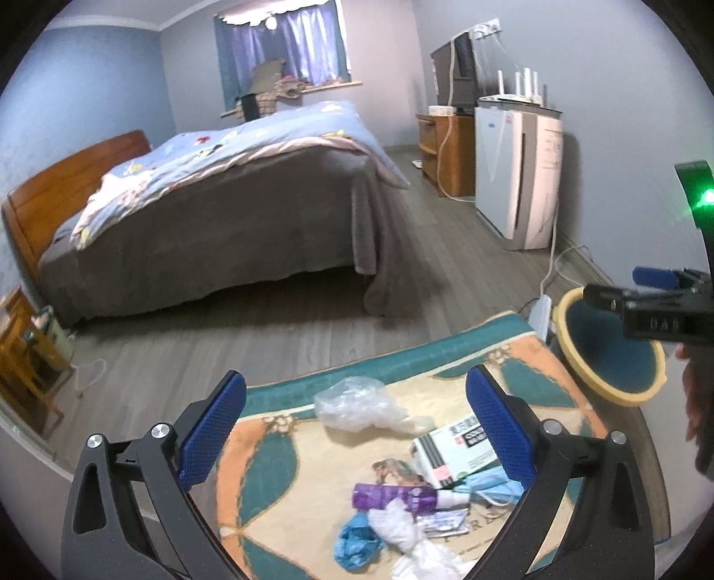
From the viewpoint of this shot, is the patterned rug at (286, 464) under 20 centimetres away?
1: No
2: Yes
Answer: 1
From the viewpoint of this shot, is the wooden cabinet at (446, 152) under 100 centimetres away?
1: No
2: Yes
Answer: 1
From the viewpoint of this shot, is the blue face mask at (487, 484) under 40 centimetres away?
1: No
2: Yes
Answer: 2
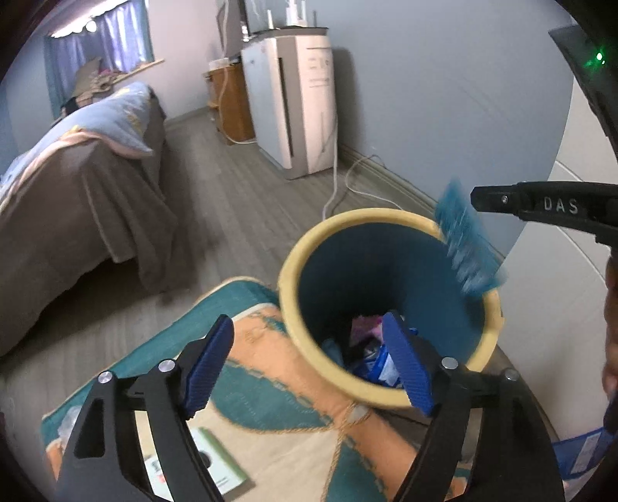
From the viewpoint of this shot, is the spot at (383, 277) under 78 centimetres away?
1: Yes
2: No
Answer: 1
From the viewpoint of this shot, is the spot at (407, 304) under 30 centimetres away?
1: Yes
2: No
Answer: 2
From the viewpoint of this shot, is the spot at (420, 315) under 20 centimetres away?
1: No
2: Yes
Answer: 1
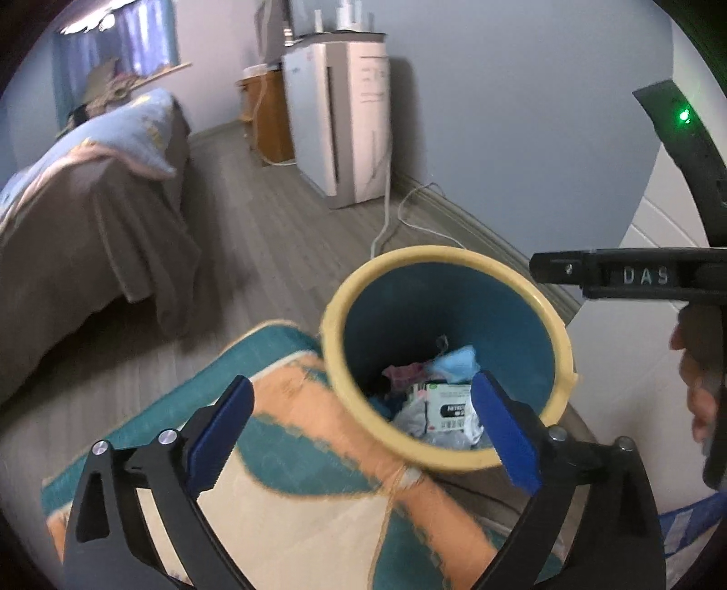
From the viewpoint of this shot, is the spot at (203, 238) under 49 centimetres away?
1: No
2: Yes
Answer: 1
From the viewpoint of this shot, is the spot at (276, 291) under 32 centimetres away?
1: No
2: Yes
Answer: 1
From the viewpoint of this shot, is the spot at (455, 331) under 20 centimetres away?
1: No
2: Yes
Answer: 1
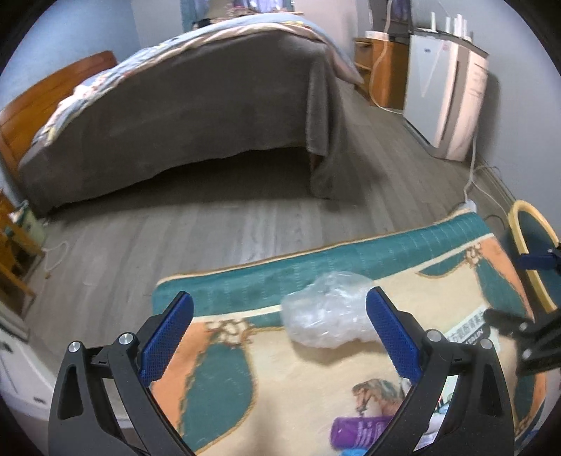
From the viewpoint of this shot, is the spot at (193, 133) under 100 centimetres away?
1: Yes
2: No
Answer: 1
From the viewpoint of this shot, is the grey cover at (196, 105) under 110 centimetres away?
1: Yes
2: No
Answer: 1
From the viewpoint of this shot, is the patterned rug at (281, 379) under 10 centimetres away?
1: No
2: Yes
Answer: 1
